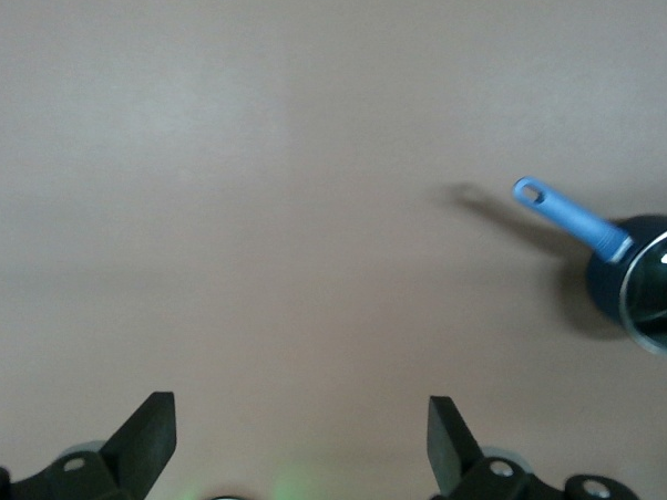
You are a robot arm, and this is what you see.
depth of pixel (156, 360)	25.2 inches
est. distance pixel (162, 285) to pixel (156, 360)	4.7 inches
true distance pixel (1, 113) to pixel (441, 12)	23.0 inches
